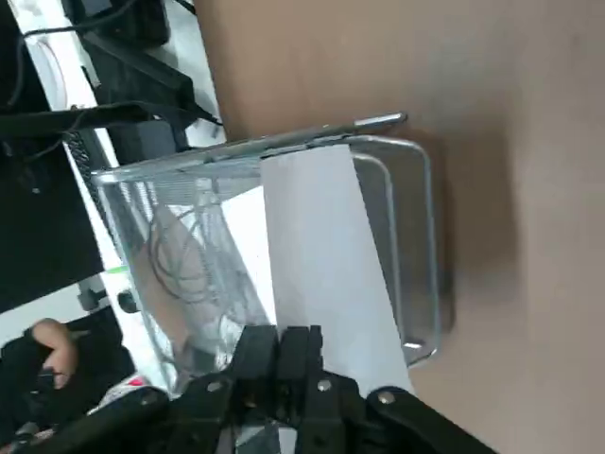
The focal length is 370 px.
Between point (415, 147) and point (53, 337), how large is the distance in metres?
1.657

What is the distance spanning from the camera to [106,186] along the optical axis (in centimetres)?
28.2

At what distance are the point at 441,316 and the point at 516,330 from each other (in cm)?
8.0

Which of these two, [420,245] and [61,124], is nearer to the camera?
[420,245]

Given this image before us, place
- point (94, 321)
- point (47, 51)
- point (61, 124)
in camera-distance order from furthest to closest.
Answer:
1. point (94, 321)
2. point (47, 51)
3. point (61, 124)

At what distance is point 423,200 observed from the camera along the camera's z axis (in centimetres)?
40.2

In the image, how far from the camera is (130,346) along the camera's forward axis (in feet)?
3.703

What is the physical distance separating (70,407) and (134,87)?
4.581 feet

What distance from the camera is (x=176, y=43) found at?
56.6cm

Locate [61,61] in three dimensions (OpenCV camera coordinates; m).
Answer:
(-0.531, -0.368, 0.789)

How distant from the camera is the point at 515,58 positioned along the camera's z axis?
1.032 ft

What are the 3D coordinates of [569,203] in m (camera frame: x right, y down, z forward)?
(0.238, -0.024, 0.327)

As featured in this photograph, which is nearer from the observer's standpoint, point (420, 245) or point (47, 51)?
point (420, 245)

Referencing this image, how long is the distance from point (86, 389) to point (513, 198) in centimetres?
166.4

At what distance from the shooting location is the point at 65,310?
90.64 inches

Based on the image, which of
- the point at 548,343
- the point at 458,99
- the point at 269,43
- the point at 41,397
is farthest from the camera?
the point at 41,397

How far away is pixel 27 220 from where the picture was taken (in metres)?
0.602

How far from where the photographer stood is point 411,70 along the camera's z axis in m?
0.369

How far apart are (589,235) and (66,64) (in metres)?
0.968

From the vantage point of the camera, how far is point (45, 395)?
1.393 metres

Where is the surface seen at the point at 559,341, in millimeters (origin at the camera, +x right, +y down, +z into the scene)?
(260, 114, 371)

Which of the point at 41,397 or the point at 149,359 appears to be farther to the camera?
the point at 41,397

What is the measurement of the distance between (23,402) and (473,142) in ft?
5.880
